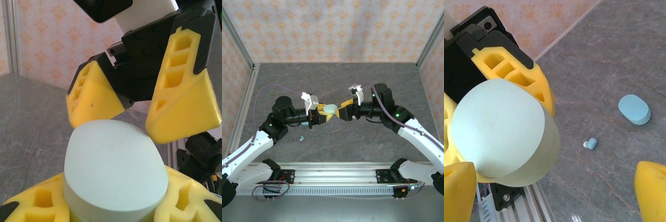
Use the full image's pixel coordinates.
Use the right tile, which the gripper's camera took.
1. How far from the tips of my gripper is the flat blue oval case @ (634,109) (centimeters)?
33.1 centimetres
